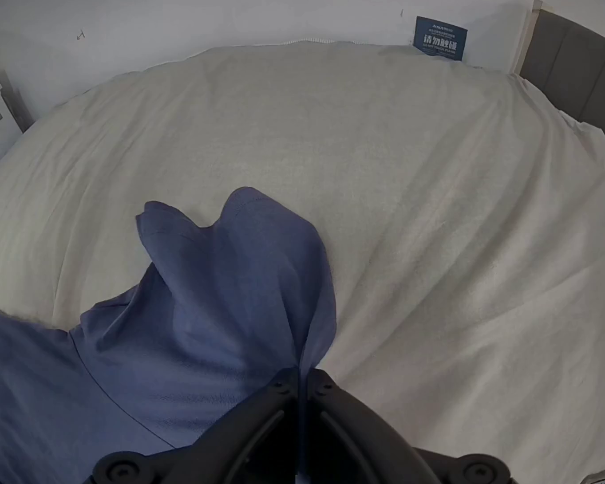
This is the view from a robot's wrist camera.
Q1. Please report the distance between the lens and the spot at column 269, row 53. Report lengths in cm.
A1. 48.3 cm

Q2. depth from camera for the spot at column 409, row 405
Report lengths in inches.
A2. 4.3 in

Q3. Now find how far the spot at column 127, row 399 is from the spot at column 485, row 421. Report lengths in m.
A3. 0.225 m

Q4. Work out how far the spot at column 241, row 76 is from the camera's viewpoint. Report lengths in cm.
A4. 38.7 cm

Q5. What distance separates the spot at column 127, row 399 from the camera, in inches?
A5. 4.5 in

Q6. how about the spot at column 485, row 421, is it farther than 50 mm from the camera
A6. yep

